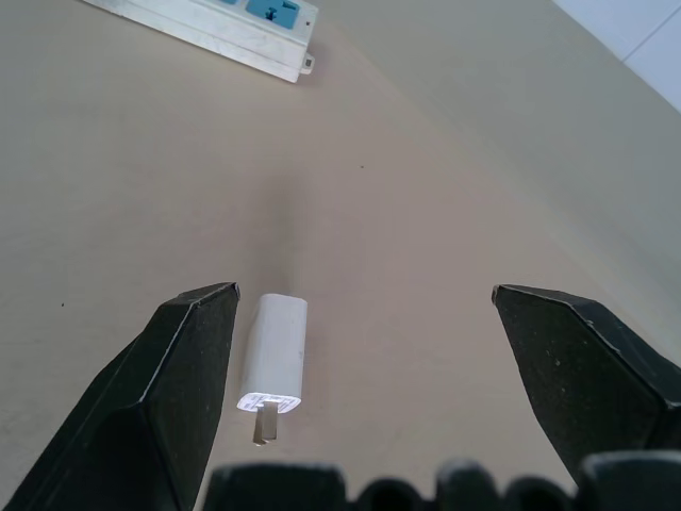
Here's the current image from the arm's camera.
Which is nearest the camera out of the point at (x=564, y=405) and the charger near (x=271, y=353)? point at (x=564, y=405)
